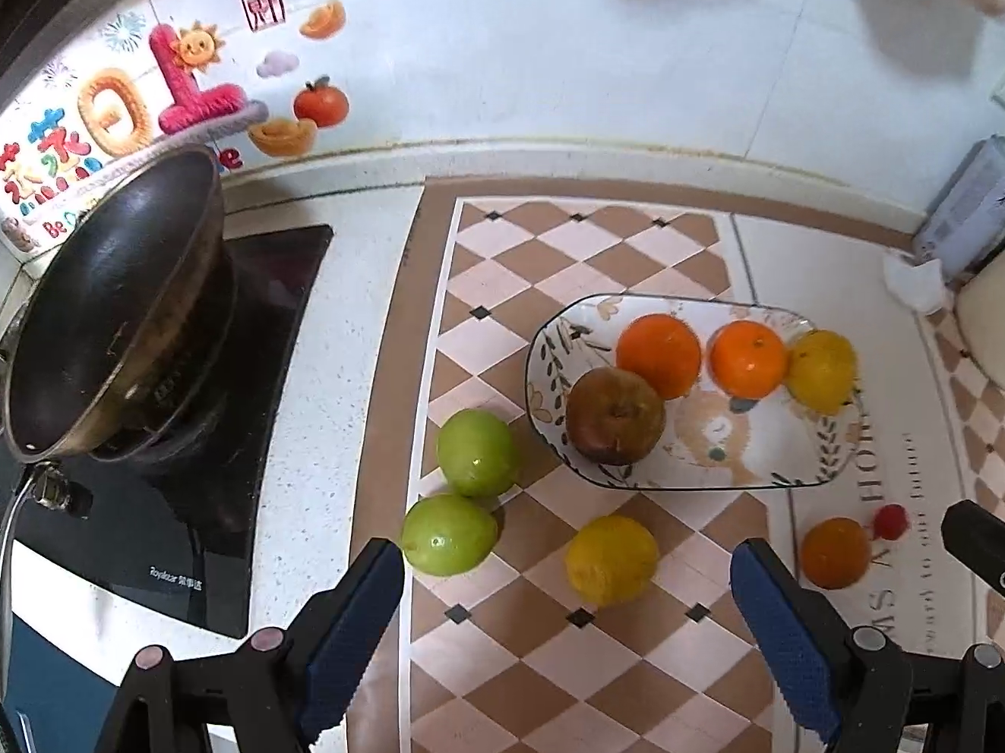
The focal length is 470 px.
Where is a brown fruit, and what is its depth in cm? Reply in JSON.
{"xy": [615, 416], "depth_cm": 28.1}
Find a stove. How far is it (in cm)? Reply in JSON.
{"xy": [182, 505], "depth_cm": 29.5}
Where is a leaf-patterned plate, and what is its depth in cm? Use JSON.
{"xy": [752, 448], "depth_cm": 33.8}
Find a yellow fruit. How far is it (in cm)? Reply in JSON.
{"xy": [822, 369], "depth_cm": 31.0}
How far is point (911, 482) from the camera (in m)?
0.341
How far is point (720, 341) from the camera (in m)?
0.329
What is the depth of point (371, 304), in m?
0.382
